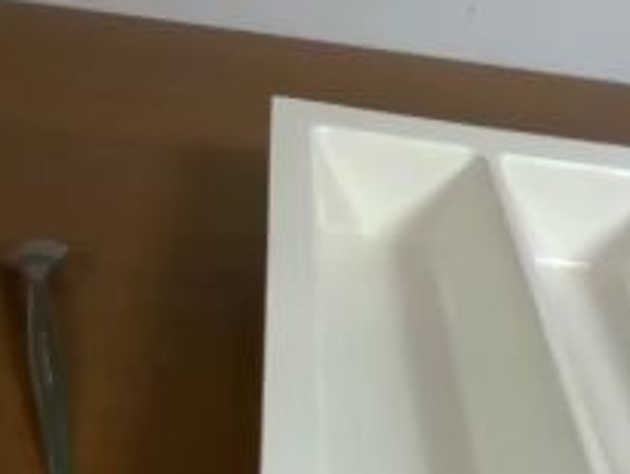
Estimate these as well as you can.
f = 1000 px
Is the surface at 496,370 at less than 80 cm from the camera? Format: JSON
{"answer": true}
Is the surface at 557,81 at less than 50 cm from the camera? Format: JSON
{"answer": false}
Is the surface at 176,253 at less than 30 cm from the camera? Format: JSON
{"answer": false}
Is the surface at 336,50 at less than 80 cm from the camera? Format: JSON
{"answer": true}
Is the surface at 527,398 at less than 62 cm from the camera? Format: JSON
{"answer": true}
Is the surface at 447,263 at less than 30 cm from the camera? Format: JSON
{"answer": false}
